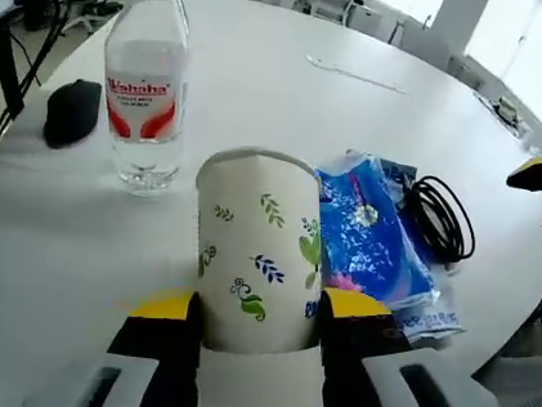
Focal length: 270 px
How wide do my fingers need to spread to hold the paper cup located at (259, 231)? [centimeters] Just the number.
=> 4.9
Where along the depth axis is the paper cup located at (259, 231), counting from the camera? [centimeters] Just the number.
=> 9.7
